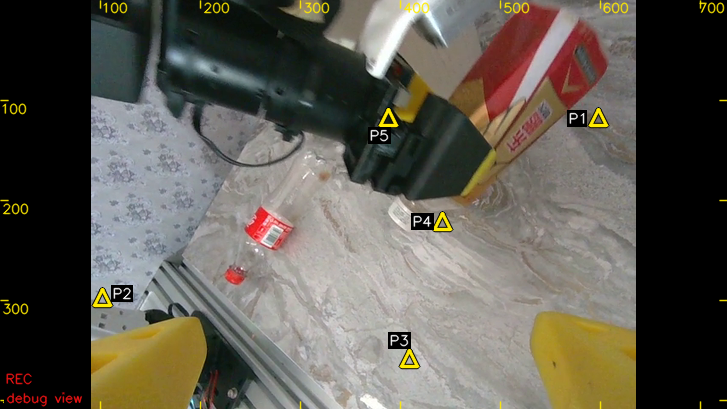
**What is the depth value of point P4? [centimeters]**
In this image, the depth of point P4 is roughly 40.5 centimetres.

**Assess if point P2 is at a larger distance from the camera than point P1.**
yes

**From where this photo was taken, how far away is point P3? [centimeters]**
Point P3 has a depth from the camera of 35.9 centimetres.

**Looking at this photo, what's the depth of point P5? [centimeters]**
In camera coordinates, point P5 has a depth of 18.2 centimetres.

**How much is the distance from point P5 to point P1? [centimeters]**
The real-world distance between point P5 and point P1 is approximately 29.7 centimetres.

